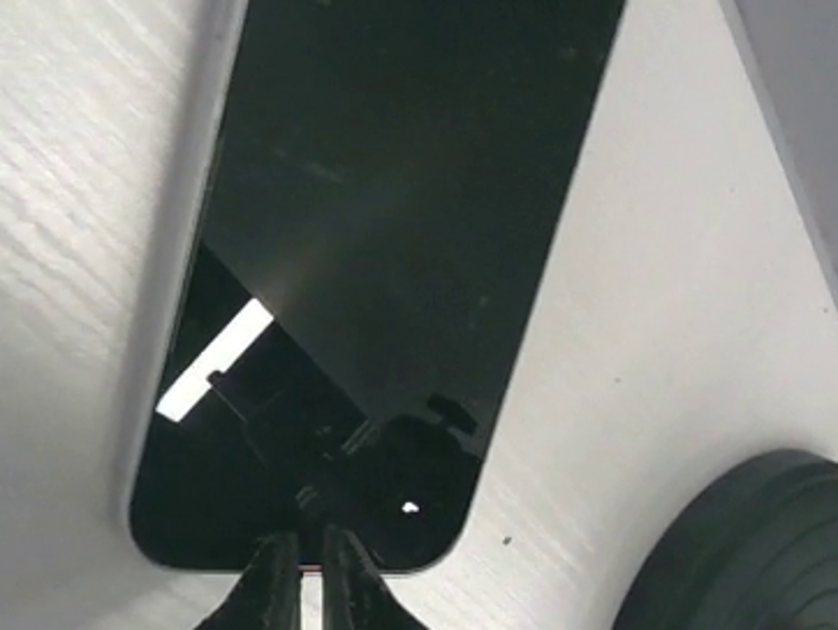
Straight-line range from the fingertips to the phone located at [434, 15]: 3 inches.
